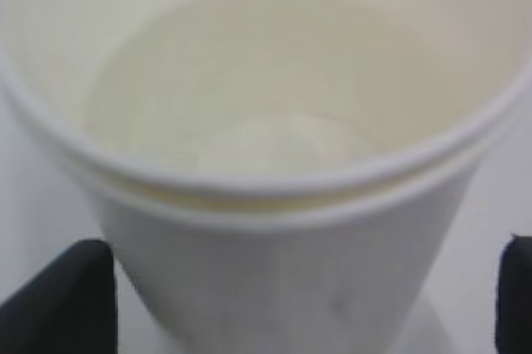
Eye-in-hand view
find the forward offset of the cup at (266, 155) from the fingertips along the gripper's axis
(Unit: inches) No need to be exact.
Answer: Estimated 2 in.
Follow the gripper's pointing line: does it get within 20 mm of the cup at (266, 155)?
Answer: yes
